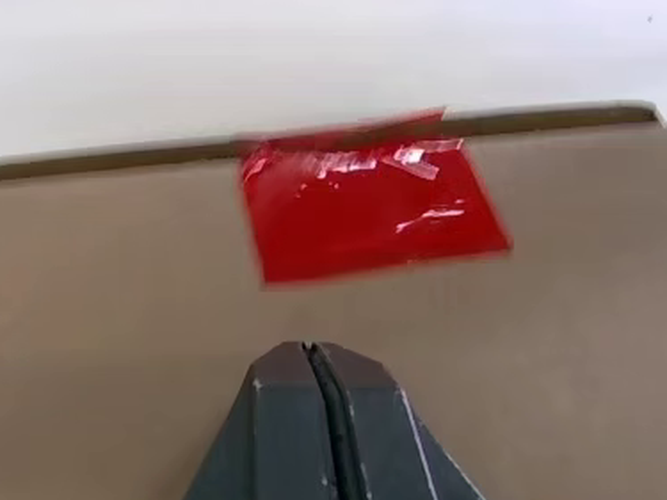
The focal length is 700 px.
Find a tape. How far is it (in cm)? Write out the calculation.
Position in the image: (370, 203)
Endpoints: (249, 220), (482, 183)
Size in the image = √((482 - 249)² + (220 - 183)²) = 236 px
True size ≈ 4.3 cm
Depth = focal length · true size / size in the image = 700 · 4.3 / 236 = 12.8 cm
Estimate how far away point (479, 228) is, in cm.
11.9
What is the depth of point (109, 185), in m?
0.12
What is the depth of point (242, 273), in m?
0.11
